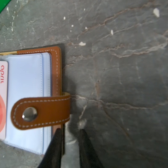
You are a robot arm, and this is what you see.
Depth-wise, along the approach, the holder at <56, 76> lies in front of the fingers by 3 cm.
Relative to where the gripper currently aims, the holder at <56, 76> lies 1 cm to the left and 4 cm up.
